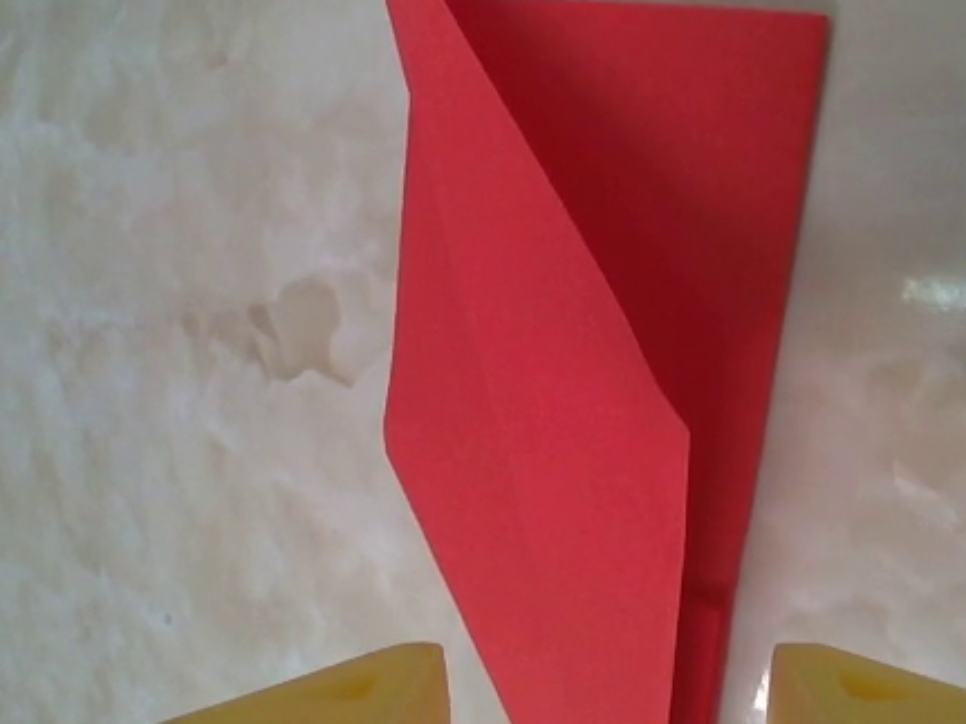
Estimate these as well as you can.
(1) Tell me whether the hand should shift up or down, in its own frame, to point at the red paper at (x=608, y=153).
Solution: up
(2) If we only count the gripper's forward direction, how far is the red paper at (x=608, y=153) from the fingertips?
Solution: approx. 9.0 centimetres
